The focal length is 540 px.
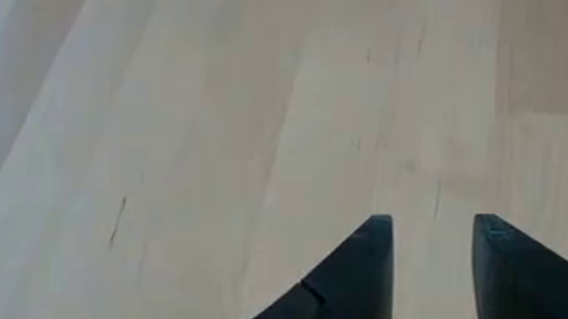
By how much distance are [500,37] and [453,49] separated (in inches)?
0.89

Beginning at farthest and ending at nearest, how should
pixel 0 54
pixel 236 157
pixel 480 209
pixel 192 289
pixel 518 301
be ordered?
1. pixel 0 54
2. pixel 236 157
3. pixel 192 289
4. pixel 480 209
5. pixel 518 301

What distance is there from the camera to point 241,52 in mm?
281

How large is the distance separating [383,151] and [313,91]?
0.048 meters

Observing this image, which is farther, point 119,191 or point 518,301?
point 119,191

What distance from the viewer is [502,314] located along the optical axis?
0.081 m

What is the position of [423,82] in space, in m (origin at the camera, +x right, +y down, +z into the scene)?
(0.064, -0.035, 0.242)

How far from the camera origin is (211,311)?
22.5 centimetres

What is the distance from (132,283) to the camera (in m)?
0.241

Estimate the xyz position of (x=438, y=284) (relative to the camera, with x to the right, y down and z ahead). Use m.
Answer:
(0.059, 0.048, 0.202)

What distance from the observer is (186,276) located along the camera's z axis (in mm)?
235

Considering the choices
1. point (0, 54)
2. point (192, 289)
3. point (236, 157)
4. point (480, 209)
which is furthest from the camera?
point (0, 54)

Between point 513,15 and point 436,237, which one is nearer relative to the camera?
point 436,237

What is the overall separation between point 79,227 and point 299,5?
15.2 cm

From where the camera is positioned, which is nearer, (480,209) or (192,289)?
(480,209)

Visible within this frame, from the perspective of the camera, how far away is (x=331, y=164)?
238 millimetres

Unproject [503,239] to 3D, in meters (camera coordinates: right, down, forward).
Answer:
(0.038, 0.014, 0.088)

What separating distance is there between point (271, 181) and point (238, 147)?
2.5 cm

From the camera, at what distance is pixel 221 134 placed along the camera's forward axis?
0.262 metres

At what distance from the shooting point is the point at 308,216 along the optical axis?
0.231m

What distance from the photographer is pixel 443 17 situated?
25.5 centimetres

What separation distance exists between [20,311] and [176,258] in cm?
7.1

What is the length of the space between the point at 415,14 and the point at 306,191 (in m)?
0.105
